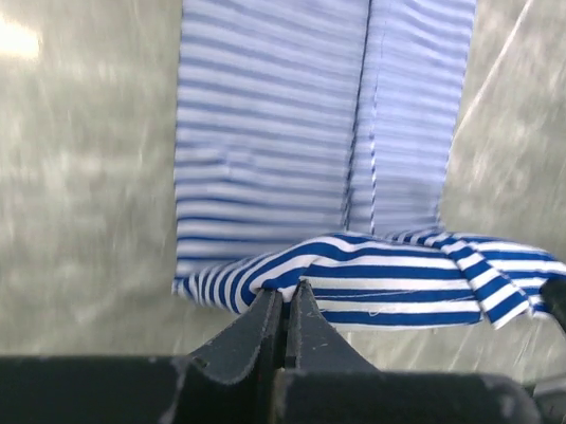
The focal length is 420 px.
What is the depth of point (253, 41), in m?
0.211
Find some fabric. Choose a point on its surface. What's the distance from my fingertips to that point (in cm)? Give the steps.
Where the fingertips would meet: pixel (290, 288), depth ≈ 14.9 cm
Fabric: pixel (422, 278), depth ≈ 19.3 cm
Ahead = object depth - fingertip depth = 19.3 - 14.9 = 4.4 cm
Right of the fingertips ≈ 5.9 cm
Down from the fingertips ≈ 0.1 cm
Total distance = sqrt(ahead^2 + right^2 + down^2) = sqrt(4.4^2 + 5.9^2 + 0.1^2) = 7.4 cm
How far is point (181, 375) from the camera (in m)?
0.035
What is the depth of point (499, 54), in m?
0.309
